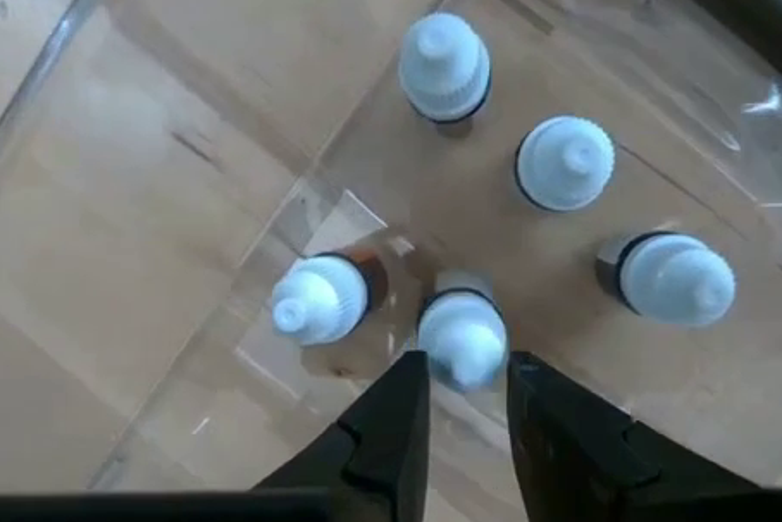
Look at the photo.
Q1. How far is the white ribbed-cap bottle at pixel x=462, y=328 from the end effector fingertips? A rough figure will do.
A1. 1 centimeter

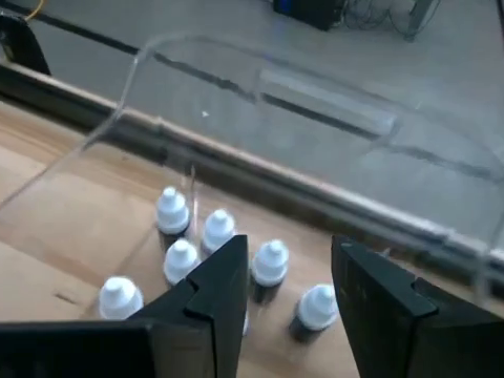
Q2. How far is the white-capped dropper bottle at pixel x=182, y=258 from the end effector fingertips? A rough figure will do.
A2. 7 centimeters

